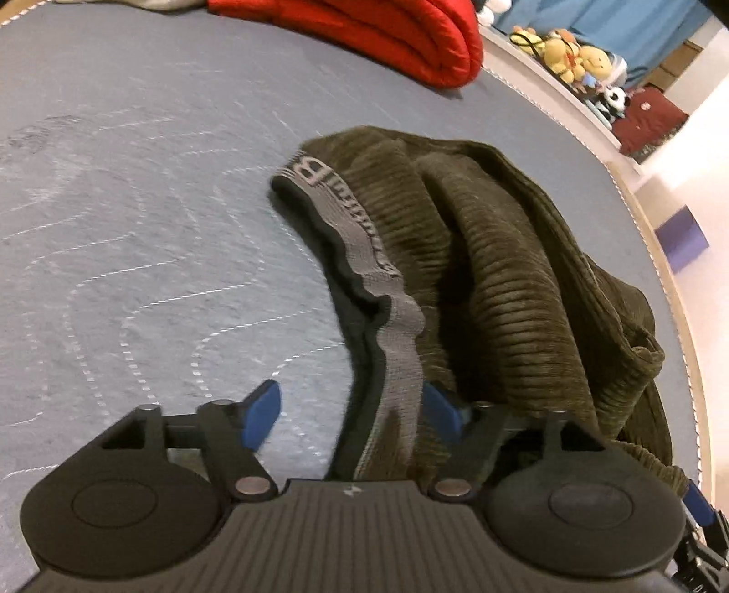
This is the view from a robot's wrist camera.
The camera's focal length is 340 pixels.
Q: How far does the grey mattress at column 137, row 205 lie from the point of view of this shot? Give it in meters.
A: 0.233 meters
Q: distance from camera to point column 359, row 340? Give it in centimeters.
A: 25.6 centimeters
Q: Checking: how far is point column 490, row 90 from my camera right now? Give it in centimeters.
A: 79.0 centimeters
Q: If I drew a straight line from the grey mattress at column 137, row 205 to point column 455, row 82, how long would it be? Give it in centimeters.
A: 60.1 centimeters
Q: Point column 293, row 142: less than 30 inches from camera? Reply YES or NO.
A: YES
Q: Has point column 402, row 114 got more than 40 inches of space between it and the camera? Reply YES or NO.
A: NO
